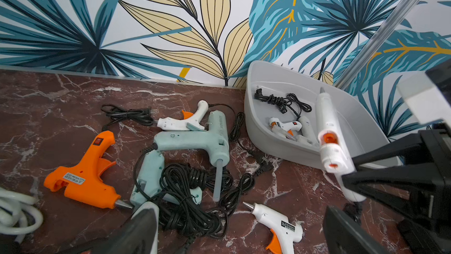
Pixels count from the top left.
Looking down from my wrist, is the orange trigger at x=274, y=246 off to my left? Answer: no
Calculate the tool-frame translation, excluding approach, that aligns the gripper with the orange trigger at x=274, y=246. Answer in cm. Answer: 6.2 cm to the right and 25.3 cm down
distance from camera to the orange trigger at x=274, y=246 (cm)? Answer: around 31.7 cm
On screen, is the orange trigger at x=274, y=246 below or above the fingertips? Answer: below
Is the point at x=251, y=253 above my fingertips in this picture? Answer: no
